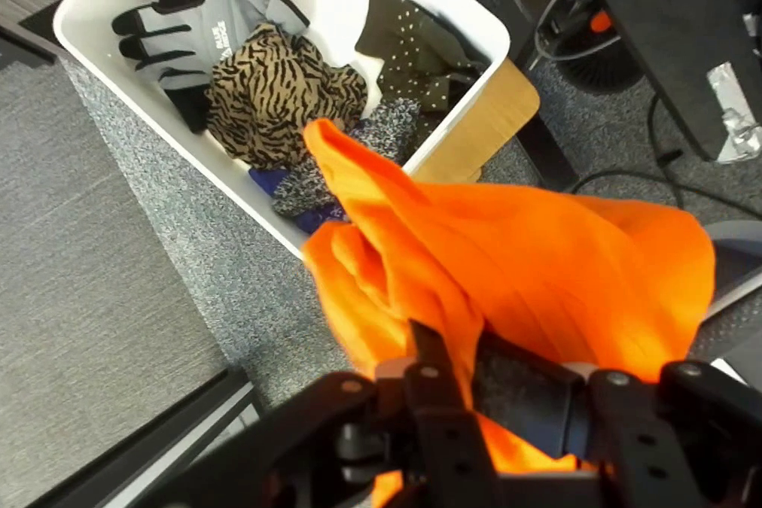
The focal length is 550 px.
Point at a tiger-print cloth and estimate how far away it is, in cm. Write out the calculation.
Location: (277, 89)
Opposite edges: (226, 150), (322, 60)
Size in pixels = √((322 - 226)² + (150 - 60)²) = 132 px
Physical size ≈ 16.4 cm
Distance = focal length × physical size / size in pixels = 550 × 16.4 / 132 = 68.3 cm
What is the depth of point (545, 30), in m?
0.57
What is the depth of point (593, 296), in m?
0.16
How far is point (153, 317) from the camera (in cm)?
146.8
